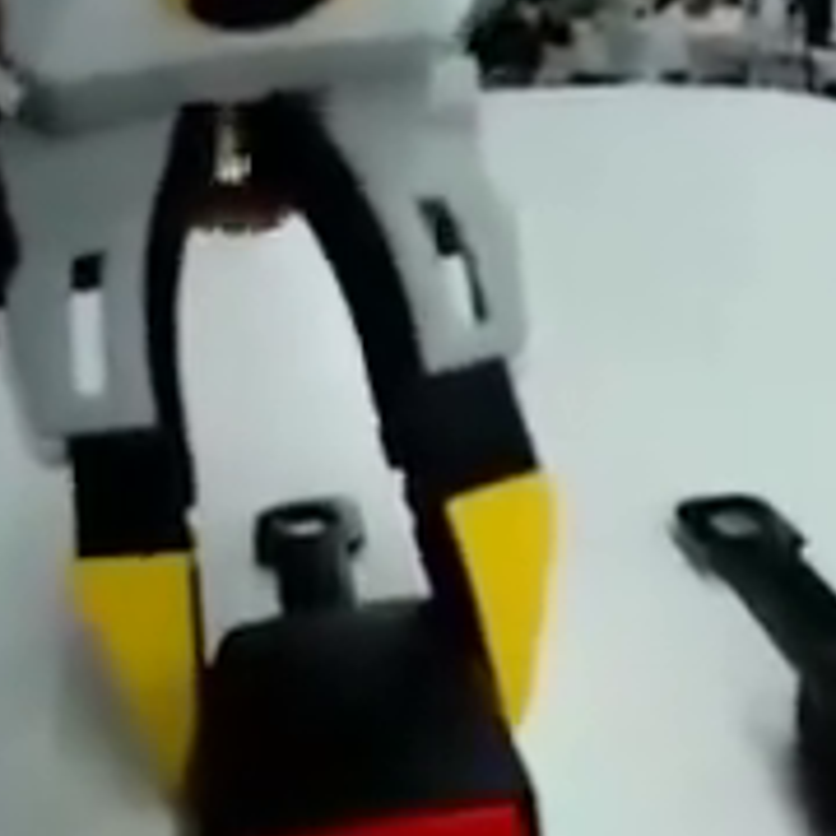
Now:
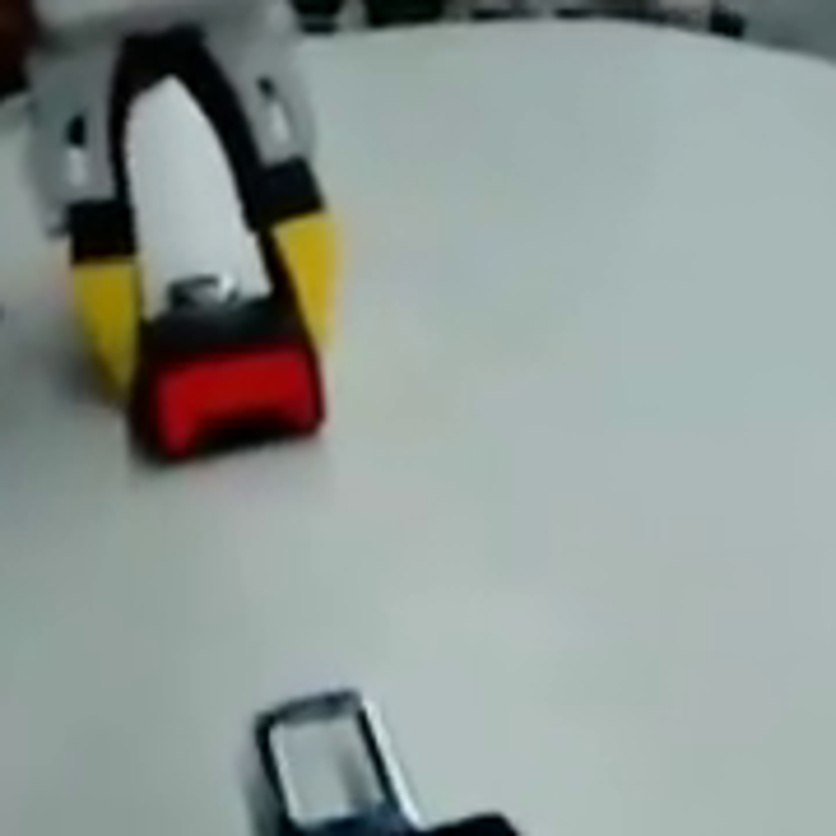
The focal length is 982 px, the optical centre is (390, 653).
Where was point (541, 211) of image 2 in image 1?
out of view
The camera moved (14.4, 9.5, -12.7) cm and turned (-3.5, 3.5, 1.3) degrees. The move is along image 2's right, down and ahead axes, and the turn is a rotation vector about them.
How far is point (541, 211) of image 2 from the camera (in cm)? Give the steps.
Match in image 1: out of view, so can't triangulate
Depth ≈ 44.6 cm
